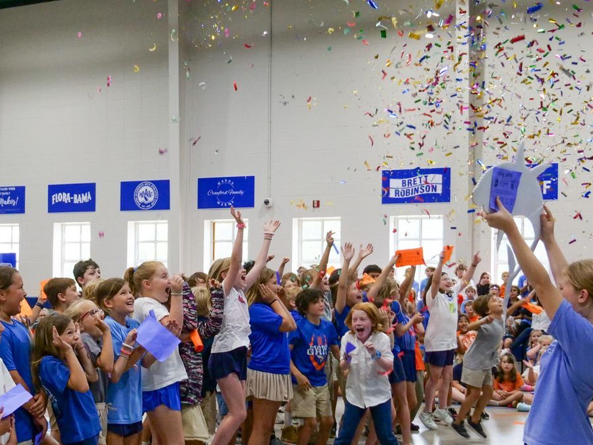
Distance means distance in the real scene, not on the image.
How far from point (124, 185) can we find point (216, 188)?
2.14m

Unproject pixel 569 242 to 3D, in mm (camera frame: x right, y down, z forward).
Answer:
(4550, 359, 13842)

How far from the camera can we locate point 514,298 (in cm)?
1254

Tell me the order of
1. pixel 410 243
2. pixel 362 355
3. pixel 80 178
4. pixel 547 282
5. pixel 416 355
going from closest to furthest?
pixel 547 282 < pixel 362 355 < pixel 416 355 < pixel 410 243 < pixel 80 178

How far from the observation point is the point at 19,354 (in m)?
3.93

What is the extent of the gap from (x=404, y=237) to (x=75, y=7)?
9.05m

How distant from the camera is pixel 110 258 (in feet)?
56.7

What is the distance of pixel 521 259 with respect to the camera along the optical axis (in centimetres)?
302

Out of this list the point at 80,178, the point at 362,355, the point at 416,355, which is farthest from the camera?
the point at 80,178

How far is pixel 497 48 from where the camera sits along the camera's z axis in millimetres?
14019

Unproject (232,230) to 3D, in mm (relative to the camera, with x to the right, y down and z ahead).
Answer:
(-1343, 182, 16639)

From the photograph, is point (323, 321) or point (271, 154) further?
point (271, 154)

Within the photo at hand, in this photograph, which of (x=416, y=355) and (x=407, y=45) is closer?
(x=416, y=355)

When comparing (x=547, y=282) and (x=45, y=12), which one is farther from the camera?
(x=45, y=12)

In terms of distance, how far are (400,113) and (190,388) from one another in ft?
34.7

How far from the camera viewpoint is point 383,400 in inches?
232

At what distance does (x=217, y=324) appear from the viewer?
5597 millimetres

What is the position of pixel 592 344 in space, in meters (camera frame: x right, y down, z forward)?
(1.11, 0.47, 3.10)

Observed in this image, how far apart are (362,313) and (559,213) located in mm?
8789

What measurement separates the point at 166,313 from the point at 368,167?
35.8ft

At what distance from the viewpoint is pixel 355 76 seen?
51.1ft

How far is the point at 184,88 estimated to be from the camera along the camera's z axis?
16.9m

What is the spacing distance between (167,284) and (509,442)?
4514 mm
